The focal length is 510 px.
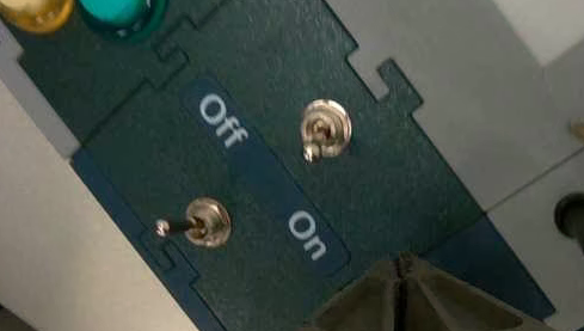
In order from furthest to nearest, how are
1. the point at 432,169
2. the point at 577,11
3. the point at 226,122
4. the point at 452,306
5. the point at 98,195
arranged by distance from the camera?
the point at 98,195 → the point at 226,122 → the point at 432,169 → the point at 577,11 → the point at 452,306

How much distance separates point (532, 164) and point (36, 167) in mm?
279

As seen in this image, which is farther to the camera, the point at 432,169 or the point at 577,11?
the point at 432,169

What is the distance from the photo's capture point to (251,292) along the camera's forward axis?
0.179m

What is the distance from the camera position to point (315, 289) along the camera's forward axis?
17.0 cm

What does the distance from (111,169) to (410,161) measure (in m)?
0.106

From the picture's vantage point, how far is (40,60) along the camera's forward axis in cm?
19.2

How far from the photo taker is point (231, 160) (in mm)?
172

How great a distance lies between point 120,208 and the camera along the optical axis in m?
0.192

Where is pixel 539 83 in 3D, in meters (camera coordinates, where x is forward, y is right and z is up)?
(0.134, 0.069, 0.023)

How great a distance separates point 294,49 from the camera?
0.158 meters

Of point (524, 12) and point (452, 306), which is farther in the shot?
point (524, 12)

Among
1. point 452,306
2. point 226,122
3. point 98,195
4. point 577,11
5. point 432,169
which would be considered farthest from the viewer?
point 98,195

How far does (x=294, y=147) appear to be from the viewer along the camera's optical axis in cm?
16.3

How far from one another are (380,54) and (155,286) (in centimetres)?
21.2

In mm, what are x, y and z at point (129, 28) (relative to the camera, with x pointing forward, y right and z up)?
(172, -51, 44)

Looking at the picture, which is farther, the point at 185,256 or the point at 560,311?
the point at 185,256

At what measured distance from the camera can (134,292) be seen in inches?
12.23

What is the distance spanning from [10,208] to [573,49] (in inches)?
12.70

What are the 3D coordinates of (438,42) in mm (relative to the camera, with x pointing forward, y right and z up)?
(142, 42, 35)

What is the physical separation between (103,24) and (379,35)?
89 millimetres

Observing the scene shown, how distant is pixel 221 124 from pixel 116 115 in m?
0.039

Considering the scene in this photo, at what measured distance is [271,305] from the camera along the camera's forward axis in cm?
17.7
